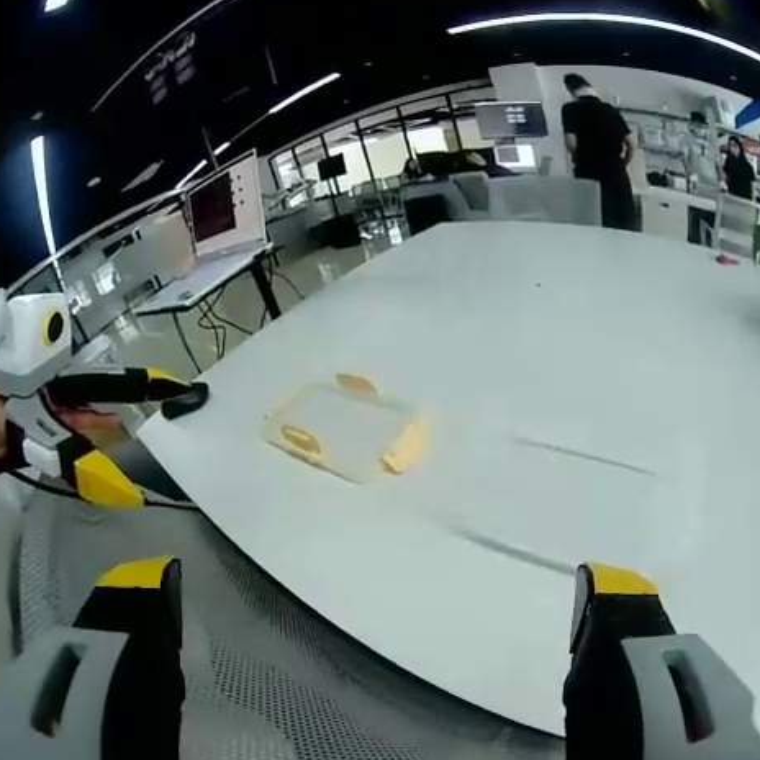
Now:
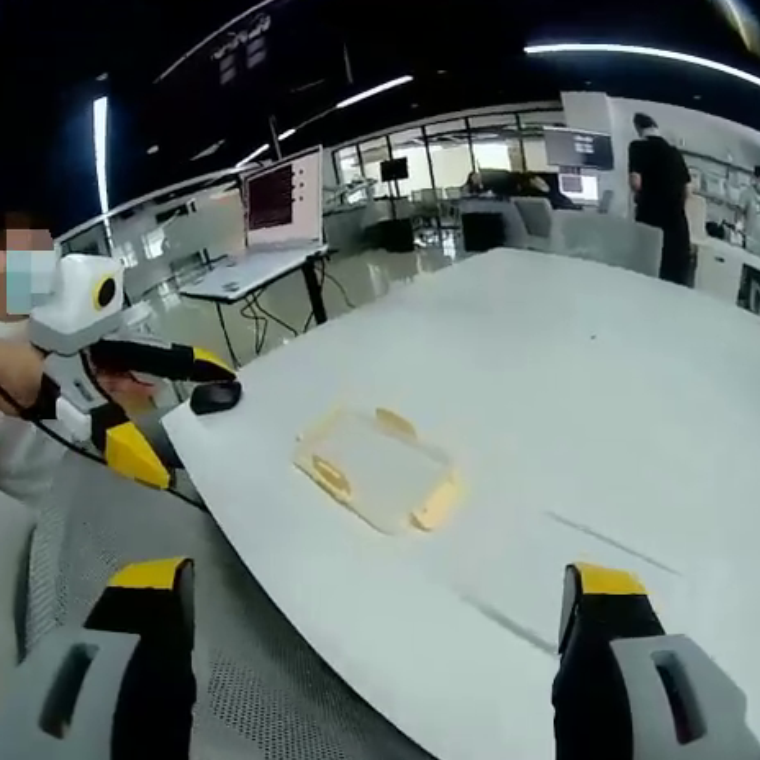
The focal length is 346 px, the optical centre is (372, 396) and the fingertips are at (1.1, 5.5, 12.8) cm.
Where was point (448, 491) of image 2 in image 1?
[415, 435]
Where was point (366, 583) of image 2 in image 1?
[347, 532]
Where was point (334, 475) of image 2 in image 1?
[304, 439]
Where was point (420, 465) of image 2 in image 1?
[384, 418]
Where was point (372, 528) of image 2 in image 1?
[345, 480]
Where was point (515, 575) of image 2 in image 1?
[492, 499]
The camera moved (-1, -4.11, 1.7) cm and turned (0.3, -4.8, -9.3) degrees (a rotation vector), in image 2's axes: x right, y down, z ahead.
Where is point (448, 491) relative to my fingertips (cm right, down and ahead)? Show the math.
Same point in image 1: (415, 435)
Lens distortion: too large to triangulate
Depth by eye ≈ 30.6 cm
Right of the camera ≈ 7.0 cm
Down from the camera ≈ 8.8 cm
Offset = (right, down, depth) − fingertips = (7.0, 8.8, 30.6) − (1.1, 5.5, 12.8) = (5.9, 3.3, 17.8) cm
Between the fingers? no
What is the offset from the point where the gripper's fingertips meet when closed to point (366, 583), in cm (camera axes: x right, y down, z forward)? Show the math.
Same point in image 1: (347, 532)
Lens distortion: too large to triangulate
Depth by eye ≈ 25.0 cm
Right of the camera ≈ -0.5 cm
Down from the camera ≈ 15.1 cm
Offset = (right, down, depth) − fingertips = (-0.5, 15.1, 25.0) − (1.1, 5.5, 12.8) = (-1.6, 9.6, 12.2) cm
Between the fingers? no
